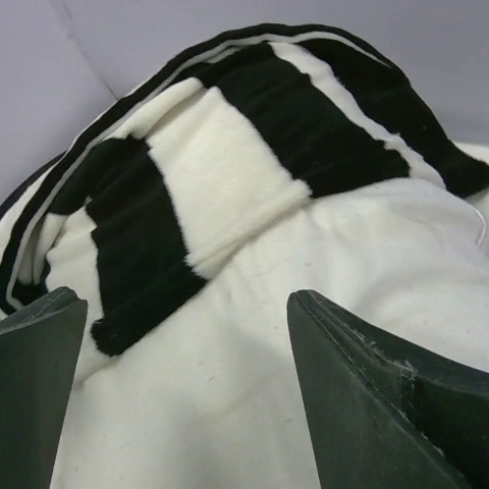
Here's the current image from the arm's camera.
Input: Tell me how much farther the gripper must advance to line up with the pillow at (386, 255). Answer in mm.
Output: About 44mm.
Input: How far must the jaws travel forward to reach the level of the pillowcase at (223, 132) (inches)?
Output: About 5.9in.
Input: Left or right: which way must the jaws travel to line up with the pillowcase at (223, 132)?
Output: Right.
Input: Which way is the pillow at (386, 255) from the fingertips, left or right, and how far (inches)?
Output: Right 3.6in.
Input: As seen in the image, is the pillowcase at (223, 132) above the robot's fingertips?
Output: Yes.
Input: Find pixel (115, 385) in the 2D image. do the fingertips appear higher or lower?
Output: Higher.
